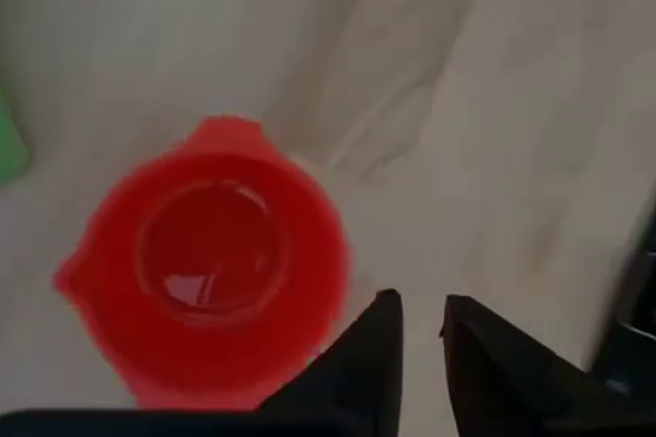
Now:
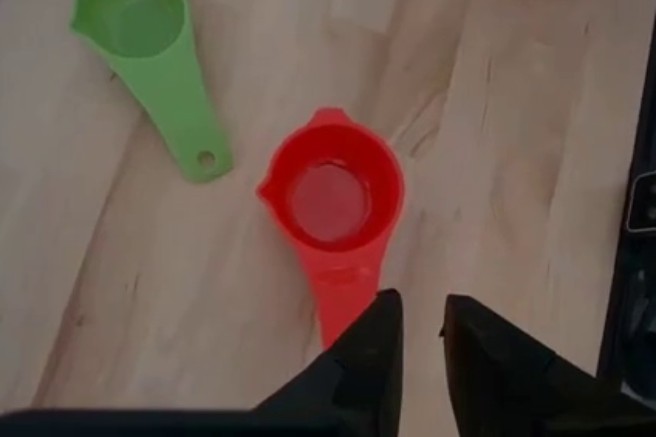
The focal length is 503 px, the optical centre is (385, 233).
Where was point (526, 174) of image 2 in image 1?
[517, 228]
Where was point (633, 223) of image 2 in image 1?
[632, 318]
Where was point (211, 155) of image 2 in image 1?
out of view
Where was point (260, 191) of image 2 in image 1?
[63, 279]
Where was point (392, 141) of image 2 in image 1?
[337, 159]
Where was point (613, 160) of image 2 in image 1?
[623, 219]
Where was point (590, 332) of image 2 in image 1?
out of view
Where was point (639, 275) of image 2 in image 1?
[619, 386]
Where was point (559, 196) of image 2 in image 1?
[549, 263]
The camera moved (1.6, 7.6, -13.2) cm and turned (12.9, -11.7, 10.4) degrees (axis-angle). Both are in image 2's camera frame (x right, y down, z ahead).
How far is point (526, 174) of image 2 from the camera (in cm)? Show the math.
In image 1: (517, 228)
Lens distortion: small
Corrected for the turn = (517, 228) rotated by (-12.9, 11.7, -10.4) degrees = (646, 310)
Disparity in y = 310 - 174 = 136 px
Pixels from centre = 310 - 233 = 77 px
Depth = (focal length * move down - pixels from centre * move ahead) / disparity = (503 * 7.6 - 77 * (-13.2)) / 136 = (3822.8 - (-1016.4)) / 136 = 4839.2 / 136 = 35.6 cm
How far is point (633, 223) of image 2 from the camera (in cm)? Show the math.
In image 1: (632, 318)
Lens distortion: small
Corrected for the turn = (632, 318) rotated by (-12.9, 11.7, -10.4) degrees = (823, 395)
Disparity in x = 823 - 633 = 190 px
Pixels from centre = 823 - 385 = 438 px
Depth = (focal length * move right - pixels from centre * move ahead) / disparity = (503 * 1.6 - 438 * (-13.2)) / 190 = (804.8 - (-5781.6)) / 190 = 6586.4 / 190 = 34.7 cm
